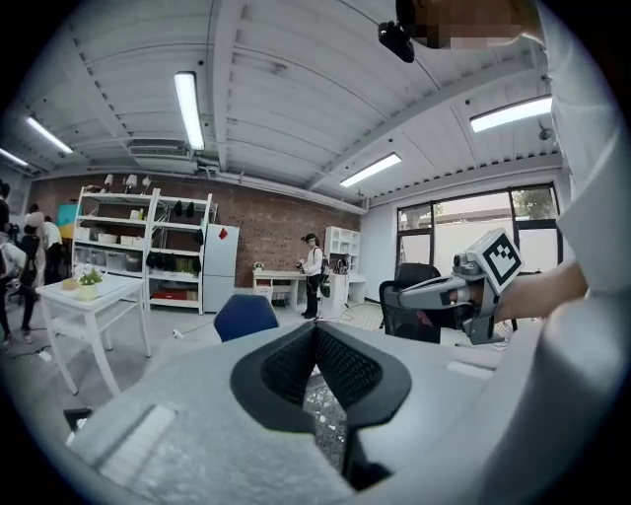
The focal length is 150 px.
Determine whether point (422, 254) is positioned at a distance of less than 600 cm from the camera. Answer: Yes
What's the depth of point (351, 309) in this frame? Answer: 328 cm
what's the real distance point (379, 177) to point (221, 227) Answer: 326 cm
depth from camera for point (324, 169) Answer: 281 cm
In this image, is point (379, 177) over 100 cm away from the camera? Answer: Yes
